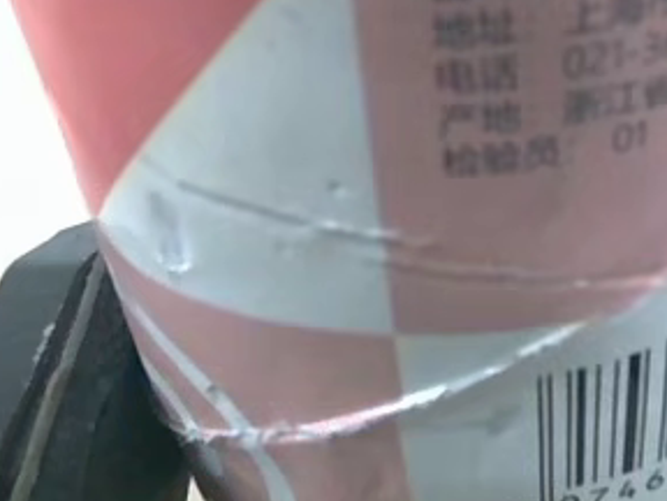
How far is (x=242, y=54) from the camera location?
0.05 meters

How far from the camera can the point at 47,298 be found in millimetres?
70

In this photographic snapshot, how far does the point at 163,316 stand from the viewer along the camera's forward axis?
61mm

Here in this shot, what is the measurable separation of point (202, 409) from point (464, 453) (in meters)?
0.02

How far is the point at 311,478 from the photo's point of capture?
0.207 feet

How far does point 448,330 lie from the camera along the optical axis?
55mm

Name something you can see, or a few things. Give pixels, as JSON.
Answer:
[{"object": "tube", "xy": [512, 49]}]

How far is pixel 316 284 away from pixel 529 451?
0.057 ft

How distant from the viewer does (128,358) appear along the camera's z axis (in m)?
0.07

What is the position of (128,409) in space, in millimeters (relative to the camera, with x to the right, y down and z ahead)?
(-15, 11, 69)

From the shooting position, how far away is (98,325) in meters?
0.07

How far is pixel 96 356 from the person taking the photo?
68 millimetres

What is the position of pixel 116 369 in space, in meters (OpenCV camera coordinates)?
(-0.016, 0.009, 0.069)
